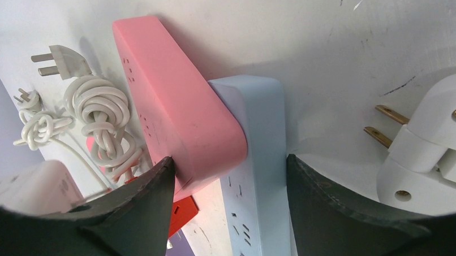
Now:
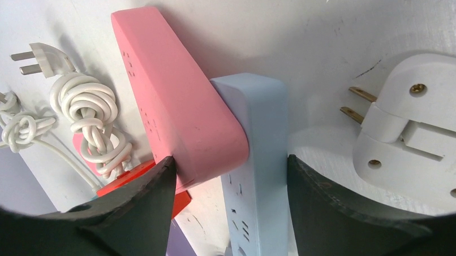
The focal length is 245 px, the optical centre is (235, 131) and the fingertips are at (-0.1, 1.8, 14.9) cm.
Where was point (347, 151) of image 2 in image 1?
[370, 177]
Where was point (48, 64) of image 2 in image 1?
[65, 66]
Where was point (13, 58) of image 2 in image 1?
[32, 59]
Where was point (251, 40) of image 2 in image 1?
[262, 48]
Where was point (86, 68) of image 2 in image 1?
[102, 71]
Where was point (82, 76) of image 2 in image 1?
[97, 79]
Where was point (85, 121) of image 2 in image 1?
[96, 125]
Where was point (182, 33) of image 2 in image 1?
[183, 41]
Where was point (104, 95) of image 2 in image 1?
[117, 99]
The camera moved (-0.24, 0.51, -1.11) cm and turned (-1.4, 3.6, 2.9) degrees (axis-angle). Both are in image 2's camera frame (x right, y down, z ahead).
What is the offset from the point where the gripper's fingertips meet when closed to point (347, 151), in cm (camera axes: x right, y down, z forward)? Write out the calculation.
In image 1: (370, 177)
Lens distortion: small, but the shift is too small to rely on once the turn is undone
Depth by eye ~ 14.6 cm
Right of the camera = (x - centre x) * depth / focal length = (347 - 235) * 14.6 / 245 = 6.7 cm
Down from the camera = (y - centre y) * depth / focal length = (151 - 131) * 14.6 / 245 = 1.2 cm
Offset = (right, down, depth) - fingertips = (6.7, 1.2, 14.6) - (-0.1, 1.8, 14.9) = (6.8, -0.6, -0.3) cm
Between the fingers? no
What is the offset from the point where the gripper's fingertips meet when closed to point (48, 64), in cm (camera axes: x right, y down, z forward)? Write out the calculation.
In image 1: (65, 66)
Lens distortion: small, but the shift is too small to rely on once the turn is undone
Depth by eye ~ 24.7 cm
Right of the camera ~ -19.0 cm
Down from the camera ~ -6.9 cm
Offset = (right, down, depth) - fingertips = (-19.0, -6.9, 24.7) - (-0.1, 1.8, 14.9) = (-18.9, -8.7, 9.8) cm
Between the fingers? no
